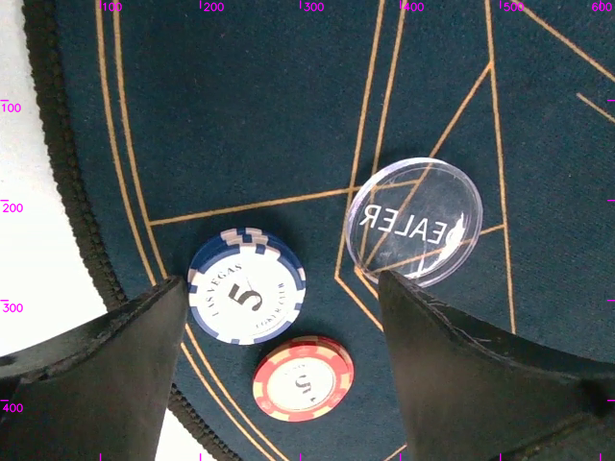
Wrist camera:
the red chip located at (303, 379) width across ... 0.042m.
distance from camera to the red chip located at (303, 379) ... 0.167m.
